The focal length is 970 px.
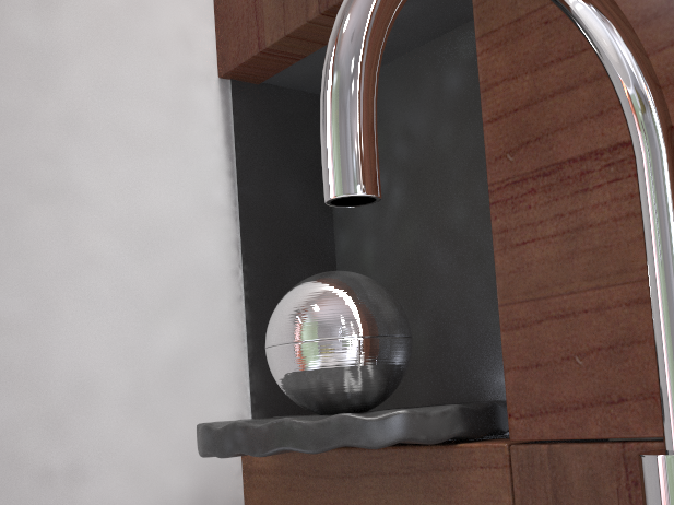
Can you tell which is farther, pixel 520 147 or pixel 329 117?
pixel 520 147

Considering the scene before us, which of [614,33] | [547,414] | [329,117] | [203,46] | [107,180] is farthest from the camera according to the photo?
[203,46]

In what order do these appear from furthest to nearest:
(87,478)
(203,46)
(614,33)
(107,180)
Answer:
(203,46) → (107,180) → (87,478) → (614,33)

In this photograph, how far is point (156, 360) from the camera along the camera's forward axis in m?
0.78

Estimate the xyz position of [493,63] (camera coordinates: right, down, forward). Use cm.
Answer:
(9, -11, 58)

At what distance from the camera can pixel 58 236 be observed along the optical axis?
0.75m

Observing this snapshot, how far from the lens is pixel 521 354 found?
553 millimetres

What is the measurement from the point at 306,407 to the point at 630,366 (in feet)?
0.82

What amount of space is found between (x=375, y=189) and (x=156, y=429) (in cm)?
50

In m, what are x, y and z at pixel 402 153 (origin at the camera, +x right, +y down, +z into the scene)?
(0.06, -0.08, 0.83)

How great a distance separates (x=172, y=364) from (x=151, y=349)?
0.07 feet

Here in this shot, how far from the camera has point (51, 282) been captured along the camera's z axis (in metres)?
0.74

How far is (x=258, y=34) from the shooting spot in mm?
806

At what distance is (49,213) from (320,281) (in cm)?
23

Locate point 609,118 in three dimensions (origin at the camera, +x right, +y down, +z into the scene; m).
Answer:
(0.14, -0.07, 0.51)

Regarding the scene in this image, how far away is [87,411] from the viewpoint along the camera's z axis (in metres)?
0.74

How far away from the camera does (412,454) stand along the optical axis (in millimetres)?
628

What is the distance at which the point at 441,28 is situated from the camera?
0.78m

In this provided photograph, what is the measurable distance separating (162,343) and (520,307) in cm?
34

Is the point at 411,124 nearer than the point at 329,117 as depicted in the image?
No

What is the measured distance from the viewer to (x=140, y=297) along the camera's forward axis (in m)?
0.78

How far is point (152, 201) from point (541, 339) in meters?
0.38

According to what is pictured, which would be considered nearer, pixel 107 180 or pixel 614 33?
pixel 614 33
